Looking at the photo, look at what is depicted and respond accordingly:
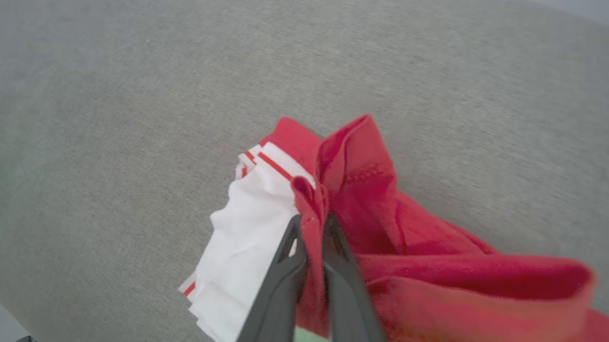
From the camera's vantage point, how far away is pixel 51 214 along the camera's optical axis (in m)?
0.232

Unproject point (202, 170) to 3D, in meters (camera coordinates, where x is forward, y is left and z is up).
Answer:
(0.208, 0.079, 0.000)

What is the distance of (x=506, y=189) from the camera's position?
176 millimetres

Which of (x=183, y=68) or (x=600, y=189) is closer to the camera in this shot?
(x=600, y=189)

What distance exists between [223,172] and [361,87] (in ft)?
0.417

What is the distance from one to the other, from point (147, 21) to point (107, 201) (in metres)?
0.190

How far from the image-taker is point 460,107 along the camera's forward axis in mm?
197

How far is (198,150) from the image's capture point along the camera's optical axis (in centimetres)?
21.4

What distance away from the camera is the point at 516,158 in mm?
181

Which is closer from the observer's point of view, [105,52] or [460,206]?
[460,206]

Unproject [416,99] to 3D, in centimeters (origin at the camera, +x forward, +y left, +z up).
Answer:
(20.2, -8.6, 5.5)

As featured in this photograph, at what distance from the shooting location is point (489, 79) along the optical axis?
0.204 metres

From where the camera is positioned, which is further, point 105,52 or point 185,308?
point 105,52

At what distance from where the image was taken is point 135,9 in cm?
28.5

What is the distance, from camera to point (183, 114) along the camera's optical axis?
0.227 meters

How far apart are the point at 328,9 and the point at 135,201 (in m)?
0.238

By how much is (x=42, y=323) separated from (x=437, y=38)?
422 mm

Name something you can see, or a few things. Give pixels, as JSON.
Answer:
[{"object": "shirt", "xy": [377, 197]}]
